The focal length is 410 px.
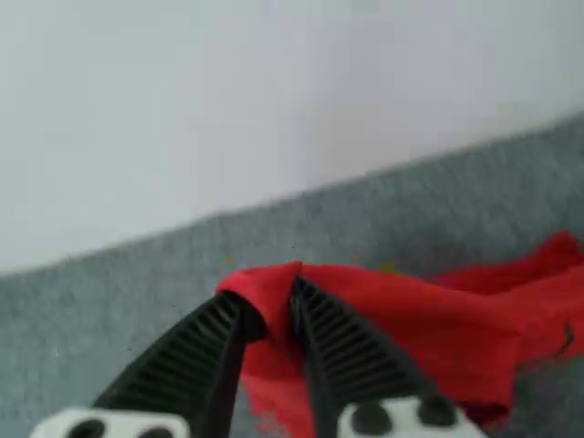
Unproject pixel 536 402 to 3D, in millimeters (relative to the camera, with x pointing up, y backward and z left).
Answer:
(-133, -296, -179)

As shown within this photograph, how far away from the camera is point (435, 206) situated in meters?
0.366

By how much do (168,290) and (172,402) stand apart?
0.377 metres

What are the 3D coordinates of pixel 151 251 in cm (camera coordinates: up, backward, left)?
(-4.0, -46.4, 14.8)

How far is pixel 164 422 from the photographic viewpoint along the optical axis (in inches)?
3.06

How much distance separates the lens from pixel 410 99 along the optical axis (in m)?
0.413

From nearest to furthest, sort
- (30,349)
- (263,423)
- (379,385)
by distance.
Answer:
(379,385)
(263,423)
(30,349)

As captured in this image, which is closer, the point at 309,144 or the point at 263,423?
the point at 263,423

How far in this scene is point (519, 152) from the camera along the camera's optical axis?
0.378 meters

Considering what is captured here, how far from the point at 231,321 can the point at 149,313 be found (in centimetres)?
35.6

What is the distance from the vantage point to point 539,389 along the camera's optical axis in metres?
0.299

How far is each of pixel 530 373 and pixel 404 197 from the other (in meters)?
0.165

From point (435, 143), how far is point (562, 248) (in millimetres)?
141

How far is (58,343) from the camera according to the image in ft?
1.419

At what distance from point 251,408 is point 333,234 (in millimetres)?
156

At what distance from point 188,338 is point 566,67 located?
17.97 inches

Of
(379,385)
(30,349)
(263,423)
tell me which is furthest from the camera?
(30,349)

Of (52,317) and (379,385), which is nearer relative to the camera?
(379,385)

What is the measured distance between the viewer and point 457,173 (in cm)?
37.7

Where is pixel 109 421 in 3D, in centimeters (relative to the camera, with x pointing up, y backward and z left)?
(-3.7, -7.5, 3.2)

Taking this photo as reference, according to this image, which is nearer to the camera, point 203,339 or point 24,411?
point 203,339

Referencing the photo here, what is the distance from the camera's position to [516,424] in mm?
292

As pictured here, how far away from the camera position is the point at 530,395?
0.979 ft
